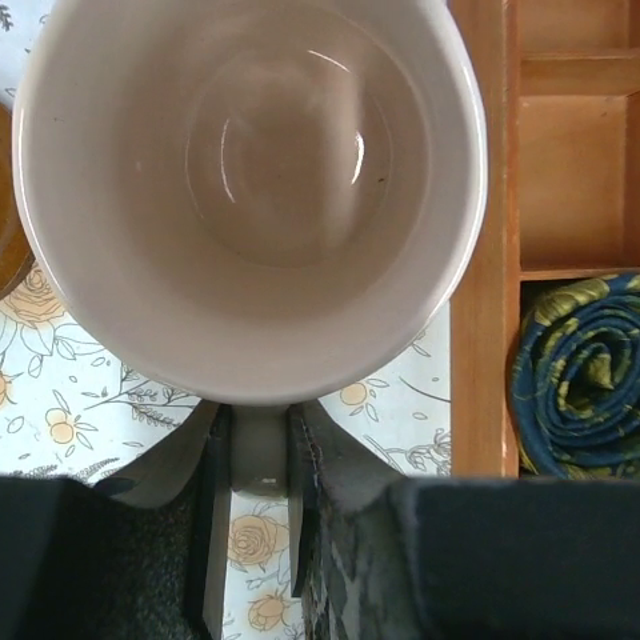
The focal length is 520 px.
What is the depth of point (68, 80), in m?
0.098
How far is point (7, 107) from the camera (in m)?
0.226
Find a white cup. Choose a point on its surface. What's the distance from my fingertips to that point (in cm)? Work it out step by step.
Where the fingertips would meet: at (260, 391), depth ≈ 14.9 cm
White cup: at (251, 176), depth ≈ 14.2 cm
Ahead = object depth - fingertip depth = 14.2 - 14.9 = -0.7 cm
Right of the fingertips ≈ -0.3 cm
Down from the fingertips ≈ -5.9 cm
Total distance = √(ahead² + right² + down²) = √((-0.7)² + (-0.3)² + (-5.9)²) = 5.9 cm
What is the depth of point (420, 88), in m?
0.103
